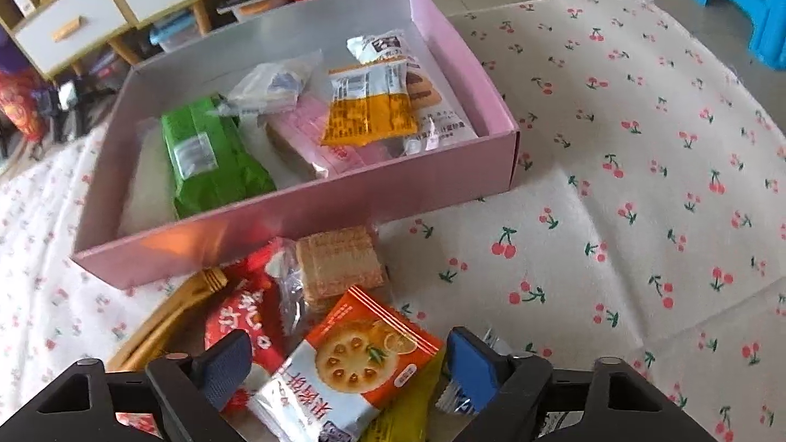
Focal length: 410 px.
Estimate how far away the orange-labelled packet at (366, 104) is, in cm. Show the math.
Physical span: about 4.5 cm
Endpoints: (328, 112), (409, 96)
Span in pixels = sqrt((409 - 328)^2 + (112 - 96)^2) = 83 px
Distance from the camera = focal length * physical span / span in pixels = 410 * 4.5 / 83 = 22.2 cm
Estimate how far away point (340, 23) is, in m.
0.306
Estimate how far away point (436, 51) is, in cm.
26.8
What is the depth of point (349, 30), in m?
0.312
